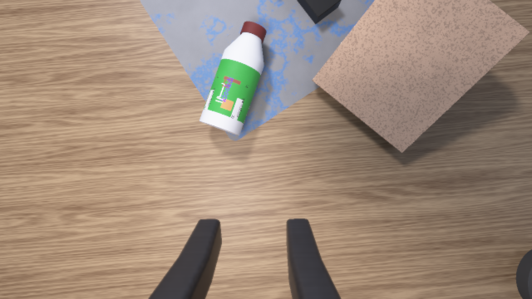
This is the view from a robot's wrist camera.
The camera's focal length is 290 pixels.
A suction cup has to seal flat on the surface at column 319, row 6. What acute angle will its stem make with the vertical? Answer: 0 deg
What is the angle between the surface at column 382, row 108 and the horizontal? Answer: 23 deg
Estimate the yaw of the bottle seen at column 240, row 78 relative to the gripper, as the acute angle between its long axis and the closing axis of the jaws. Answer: 70 deg
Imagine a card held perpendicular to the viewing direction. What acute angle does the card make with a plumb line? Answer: 89 deg
